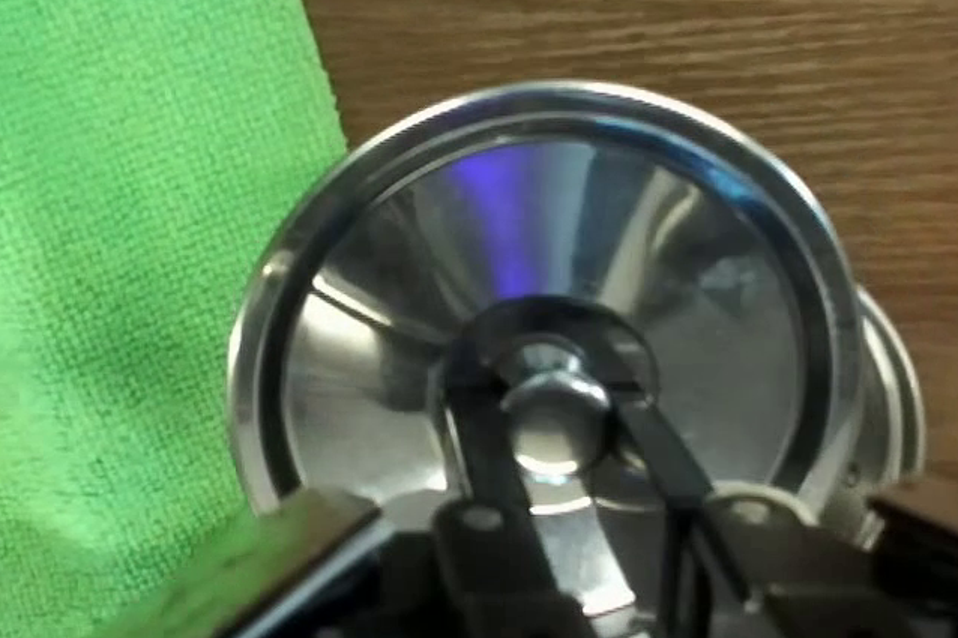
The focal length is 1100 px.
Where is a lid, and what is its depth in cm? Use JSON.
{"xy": [556, 188], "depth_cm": 17.3}
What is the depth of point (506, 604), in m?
0.110
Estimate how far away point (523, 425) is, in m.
0.156
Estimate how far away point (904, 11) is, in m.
0.216
